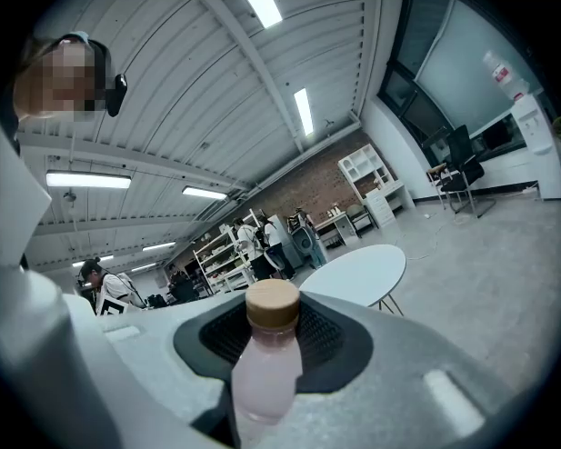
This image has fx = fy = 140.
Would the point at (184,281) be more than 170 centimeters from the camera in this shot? Yes
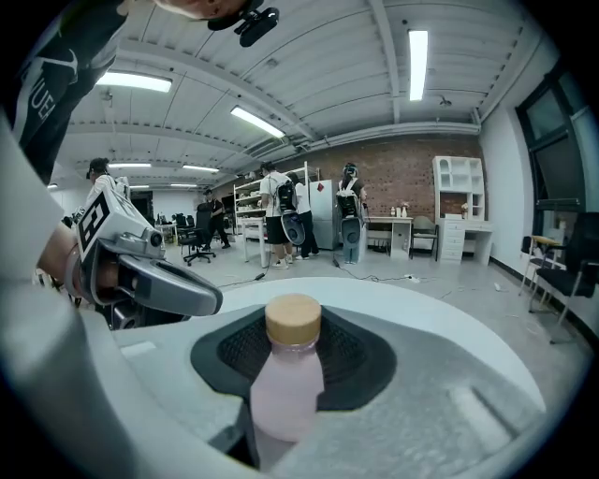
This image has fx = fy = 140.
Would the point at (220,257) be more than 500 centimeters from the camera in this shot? No
